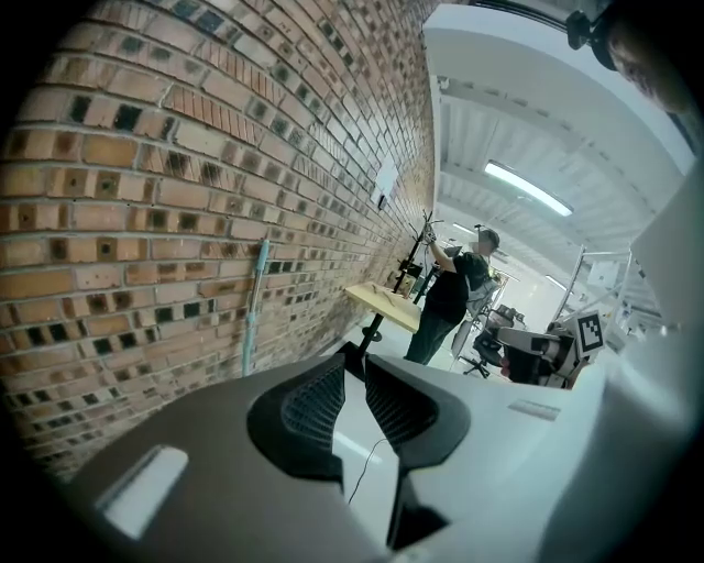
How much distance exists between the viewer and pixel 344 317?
5.264 ft

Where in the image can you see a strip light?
(528, 187)

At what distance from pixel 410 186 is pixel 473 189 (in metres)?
2.31

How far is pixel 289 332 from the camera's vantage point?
0.87 meters

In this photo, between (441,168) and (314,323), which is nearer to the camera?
(314,323)

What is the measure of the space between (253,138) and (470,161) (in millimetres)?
2958

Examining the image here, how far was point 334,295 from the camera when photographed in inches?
45.62

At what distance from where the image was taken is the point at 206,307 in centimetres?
39.3

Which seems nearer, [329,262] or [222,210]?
[222,210]

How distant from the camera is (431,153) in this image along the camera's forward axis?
60.89 inches

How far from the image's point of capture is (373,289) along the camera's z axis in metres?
1.52

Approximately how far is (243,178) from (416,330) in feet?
3.82

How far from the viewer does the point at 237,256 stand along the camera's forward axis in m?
0.43

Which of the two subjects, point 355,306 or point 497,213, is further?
point 497,213

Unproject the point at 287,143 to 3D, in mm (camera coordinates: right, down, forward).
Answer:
(-187, -375, 376)

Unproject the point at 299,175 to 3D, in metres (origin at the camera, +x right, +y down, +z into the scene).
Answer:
(-0.174, -0.325, 0.472)

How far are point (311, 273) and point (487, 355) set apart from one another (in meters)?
2.78

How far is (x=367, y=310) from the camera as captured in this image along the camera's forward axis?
2.44m
